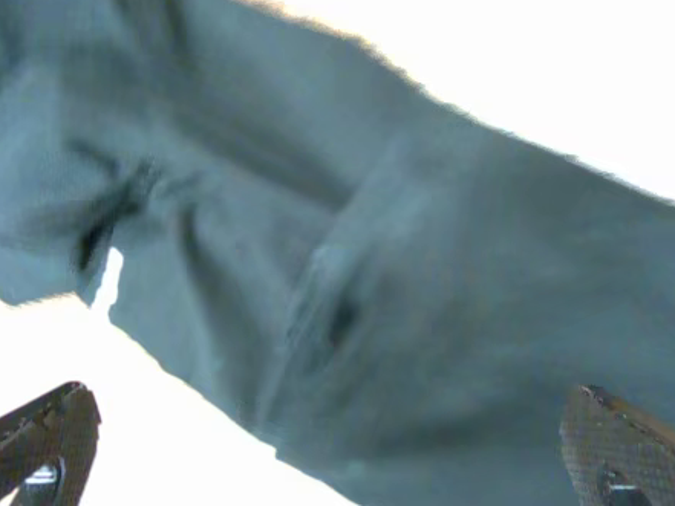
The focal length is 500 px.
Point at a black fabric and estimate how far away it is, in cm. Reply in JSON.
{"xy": [392, 275], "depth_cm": 19.6}
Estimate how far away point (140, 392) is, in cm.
26.9
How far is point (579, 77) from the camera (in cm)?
19.0
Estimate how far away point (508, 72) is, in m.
0.199
